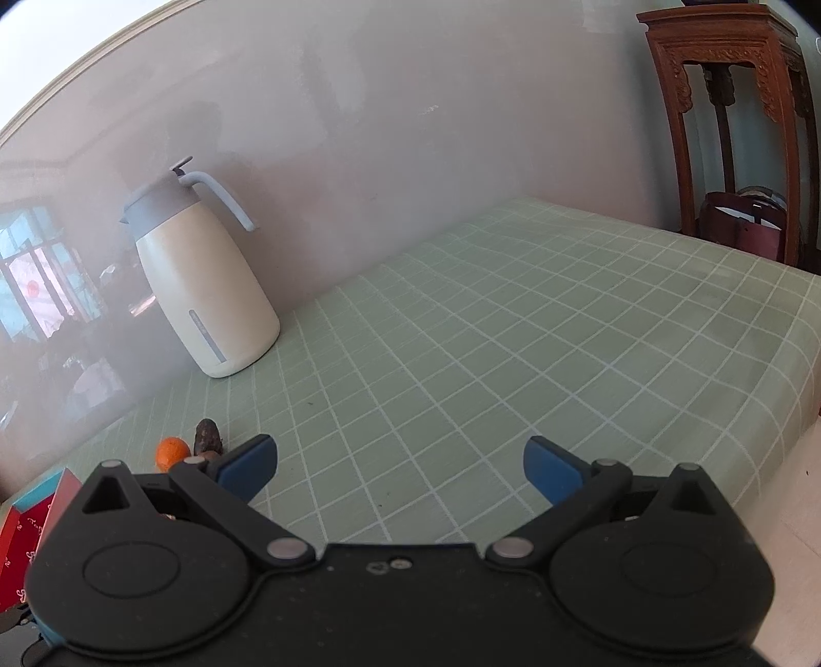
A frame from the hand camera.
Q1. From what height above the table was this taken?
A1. About 188 millimeters

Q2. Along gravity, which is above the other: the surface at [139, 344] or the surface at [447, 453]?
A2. The surface at [139, 344]

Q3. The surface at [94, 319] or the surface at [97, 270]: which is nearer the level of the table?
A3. The surface at [94, 319]

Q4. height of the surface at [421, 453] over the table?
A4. About 0 millimeters

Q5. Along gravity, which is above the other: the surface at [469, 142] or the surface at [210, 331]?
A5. The surface at [469, 142]

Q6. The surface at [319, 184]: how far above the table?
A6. About 150 millimeters

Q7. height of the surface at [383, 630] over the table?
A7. About 139 millimeters

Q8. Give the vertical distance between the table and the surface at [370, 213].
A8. About 75 millimeters

